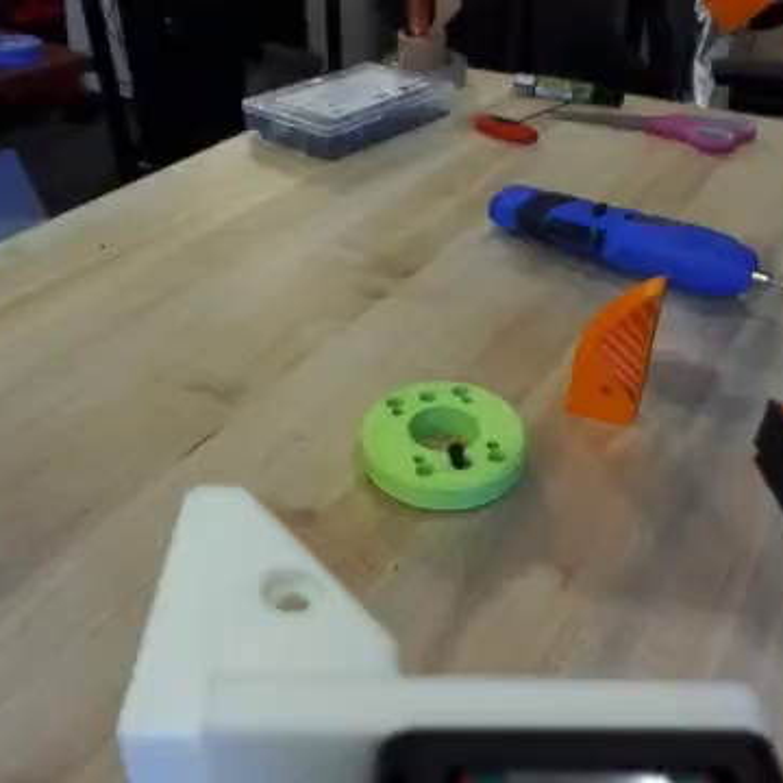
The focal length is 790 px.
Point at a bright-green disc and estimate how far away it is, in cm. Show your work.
Location: (429, 470)
Edge pixels: (362, 445), (525, 445)
Span in the image = 525 - 362 = 163 px
True span ~ 8.5 cm
Distance = focal length * true span / span in the image = 790 * 8.5 / 163 = 41.2 cm
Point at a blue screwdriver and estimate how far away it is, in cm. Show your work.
Location: (647, 246)
Edge pixels: (491, 208), (774, 279)
Span in the image = sqrt((774 - 491)**2 + (279 - 208)**2) = 292 px
True span ~ 21.6 cm
Distance = focal length * true span / span in the image = 790 * 21.6 / 292 = 58.4 cm
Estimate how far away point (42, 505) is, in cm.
40.7
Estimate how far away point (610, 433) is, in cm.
45.0
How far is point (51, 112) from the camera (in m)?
3.424
